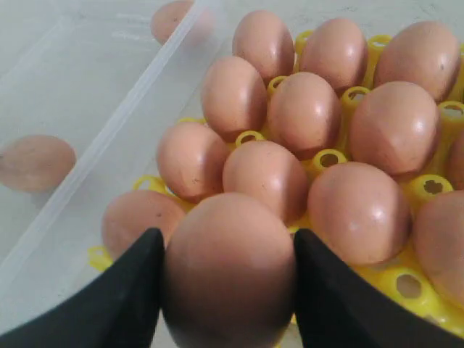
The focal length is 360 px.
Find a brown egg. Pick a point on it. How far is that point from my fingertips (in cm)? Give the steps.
Where the fingertips would meet: pixel (229, 254), depth: about 12.0 cm
Brown egg: pixel (228, 268), depth: about 9.1 cm
Forward = object depth - fingertip depth = 9.1 - 12.0 = -2.9 cm
Right of the fingertips: about 0.0 cm
Down from the fingertips: about -0.4 cm
Total distance = sqrt(forward^2 + right^2 + down^2) = sqrt((-2.9)^2 + 0.0^2 + (-0.4)^2) = 2.9 cm
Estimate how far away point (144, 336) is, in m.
0.097
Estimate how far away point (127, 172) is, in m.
0.254
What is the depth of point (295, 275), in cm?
10.3
